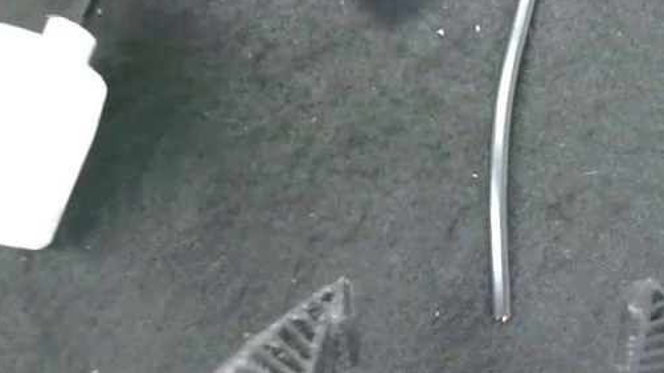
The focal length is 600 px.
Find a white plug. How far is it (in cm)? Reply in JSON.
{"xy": [49, 90], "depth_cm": 14.2}
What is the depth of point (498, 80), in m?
0.168
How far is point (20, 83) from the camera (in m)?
0.141
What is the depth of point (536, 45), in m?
0.169
